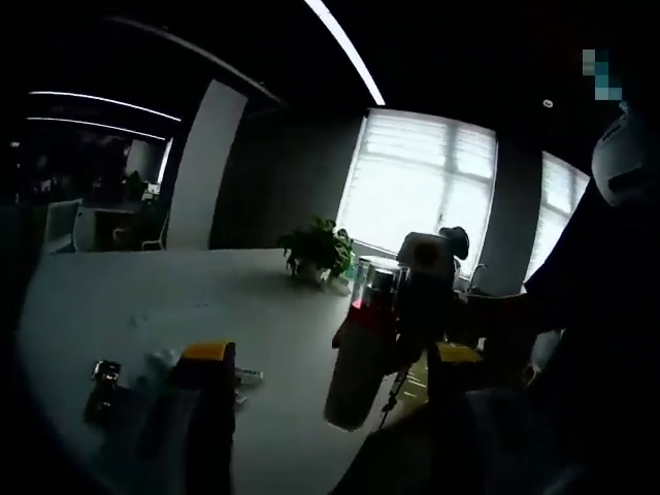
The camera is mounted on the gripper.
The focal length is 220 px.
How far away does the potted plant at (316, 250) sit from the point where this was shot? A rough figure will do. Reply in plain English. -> It's 1067 mm away.
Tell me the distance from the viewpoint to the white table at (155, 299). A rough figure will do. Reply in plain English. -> 501 mm or so.
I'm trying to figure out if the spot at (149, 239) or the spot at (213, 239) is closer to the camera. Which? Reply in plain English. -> The spot at (149, 239) is closer to the camera.
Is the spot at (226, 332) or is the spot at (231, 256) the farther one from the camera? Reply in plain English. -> My answer is the spot at (231, 256).
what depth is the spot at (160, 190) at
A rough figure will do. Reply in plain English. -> 2349 mm, roughly.
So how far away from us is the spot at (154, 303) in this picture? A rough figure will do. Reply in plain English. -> Roughly 480 mm.
